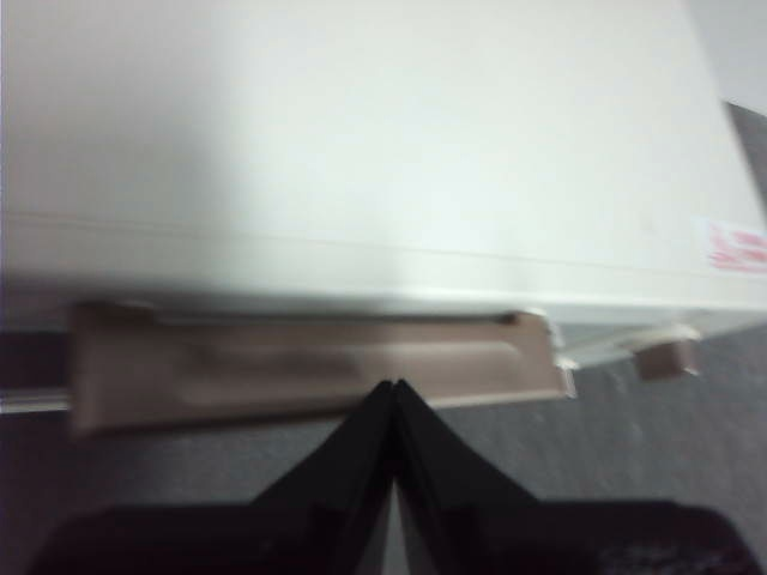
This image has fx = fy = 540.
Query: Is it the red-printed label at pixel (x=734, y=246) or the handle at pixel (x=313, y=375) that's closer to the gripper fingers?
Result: The handle
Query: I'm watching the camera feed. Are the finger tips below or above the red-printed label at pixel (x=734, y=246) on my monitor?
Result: Below
